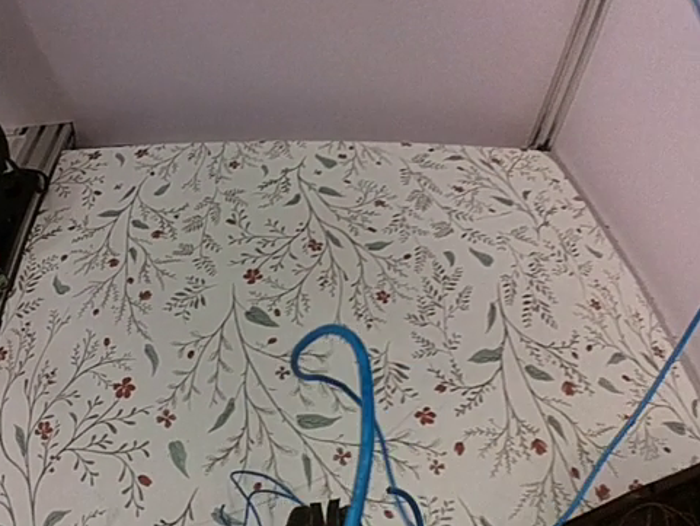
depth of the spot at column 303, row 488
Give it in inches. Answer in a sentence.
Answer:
The camera is 13.3 in from the spot at column 303, row 488.
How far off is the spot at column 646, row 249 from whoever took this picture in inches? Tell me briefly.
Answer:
22.5 in.
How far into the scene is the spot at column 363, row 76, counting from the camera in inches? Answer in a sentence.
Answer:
I'd estimate 25.7 in.
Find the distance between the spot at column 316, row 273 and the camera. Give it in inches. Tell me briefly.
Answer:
Somewhere near 19.1 in.
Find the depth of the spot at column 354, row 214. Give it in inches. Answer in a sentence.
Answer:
It's about 21.7 in away.
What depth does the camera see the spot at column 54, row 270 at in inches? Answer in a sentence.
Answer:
Its depth is about 17.1 in.
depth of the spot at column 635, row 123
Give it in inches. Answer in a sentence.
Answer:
The camera is 22.6 in from the spot at column 635, row 123.
